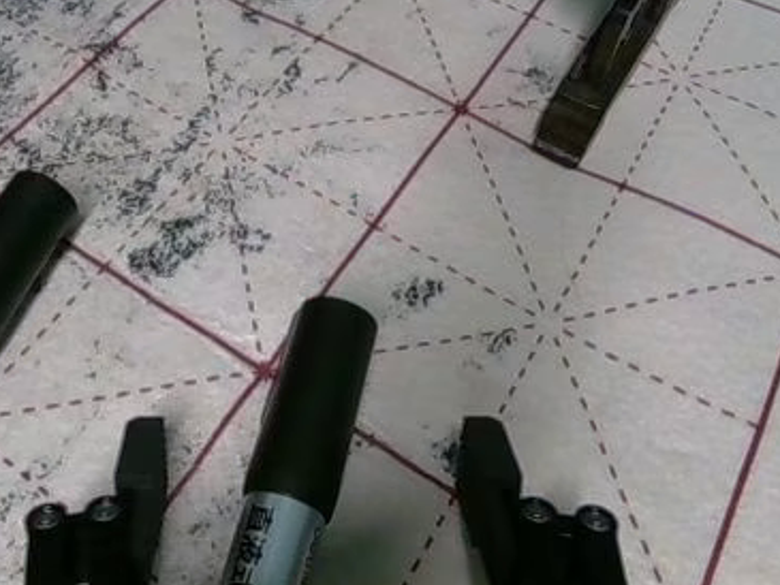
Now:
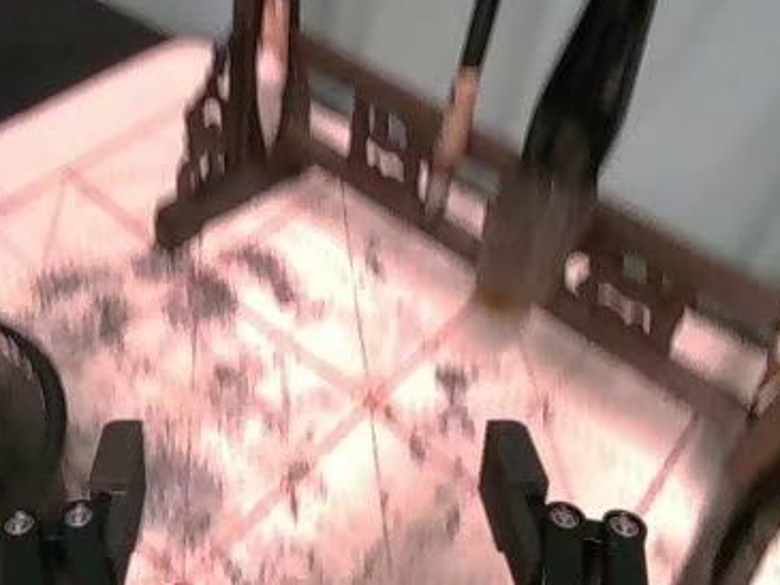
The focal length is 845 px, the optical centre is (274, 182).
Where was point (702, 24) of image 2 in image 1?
out of view
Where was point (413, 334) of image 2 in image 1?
out of view
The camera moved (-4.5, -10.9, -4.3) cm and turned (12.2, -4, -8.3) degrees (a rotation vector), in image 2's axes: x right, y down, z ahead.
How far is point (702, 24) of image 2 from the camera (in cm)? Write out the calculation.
In image 1: out of view, so can't triangulate
Depth by eye ≈ 41.9 cm
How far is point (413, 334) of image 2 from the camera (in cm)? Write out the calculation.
In image 1: out of view, so can't triangulate
Depth by eye ≈ 40.2 cm
